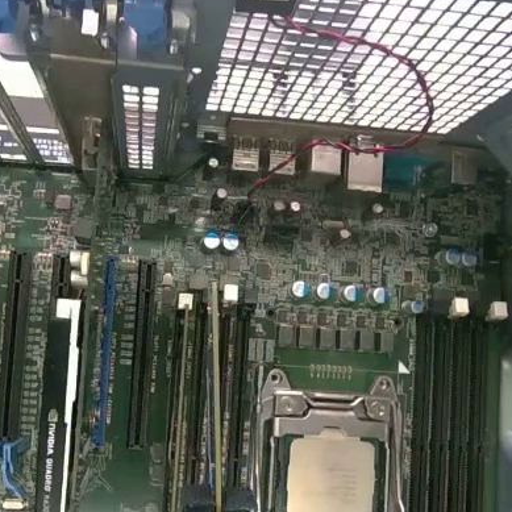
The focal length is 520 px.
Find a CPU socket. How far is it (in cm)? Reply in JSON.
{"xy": [332, 474], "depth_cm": 25.2}
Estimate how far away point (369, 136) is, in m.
0.238
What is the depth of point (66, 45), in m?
0.151
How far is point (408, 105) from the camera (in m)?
0.209
